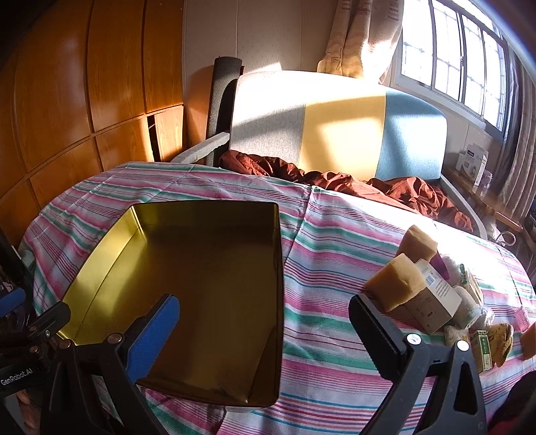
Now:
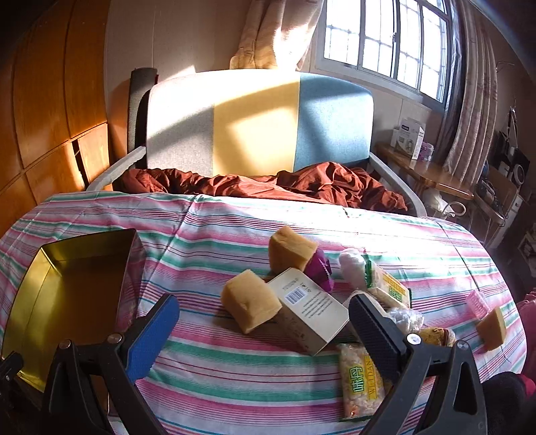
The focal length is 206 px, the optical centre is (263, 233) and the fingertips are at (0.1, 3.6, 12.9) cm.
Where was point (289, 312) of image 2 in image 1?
[427, 292]
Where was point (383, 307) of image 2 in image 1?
[474, 299]
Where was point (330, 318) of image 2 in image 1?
[451, 300]
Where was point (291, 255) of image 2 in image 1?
[423, 248]
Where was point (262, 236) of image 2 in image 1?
[380, 232]
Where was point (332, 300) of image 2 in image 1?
[449, 287]
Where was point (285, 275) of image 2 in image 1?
[420, 263]
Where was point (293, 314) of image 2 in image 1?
[430, 293]
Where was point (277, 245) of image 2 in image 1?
[412, 238]
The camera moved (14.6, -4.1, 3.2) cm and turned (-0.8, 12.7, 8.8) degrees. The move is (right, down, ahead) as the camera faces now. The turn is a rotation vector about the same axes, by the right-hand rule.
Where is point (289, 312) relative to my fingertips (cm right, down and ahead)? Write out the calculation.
Same point in image 1: (427, 292)
Lens distortion: too large to triangulate
Depth by eye ≈ 21.0 cm
Right of the camera ≈ 2.8 cm
Down from the camera ≈ 8.5 cm
Offset = (right, down, depth) - fingertips = (2.8, 8.5, 21.0) - (0.1, 3.6, 12.9) = (2.7, 4.9, 8.1) cm
Between the fingers? no
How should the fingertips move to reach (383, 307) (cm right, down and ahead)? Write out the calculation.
Same point in image 1: (474, 299)
Lens distortion: too large to triangulate
Depth by eye ≈ 24.8 cm
Right of the camera ≈ 17.3 cm
Down from the camera ≈ 10.6 cm
Offset = (right, down, depth) - fingertips = (17.3, 10.6, 24.8) - (0.1, 3.6, 12.9) = (17.2, 7.0, 11.9) cm
Between the fingers? no
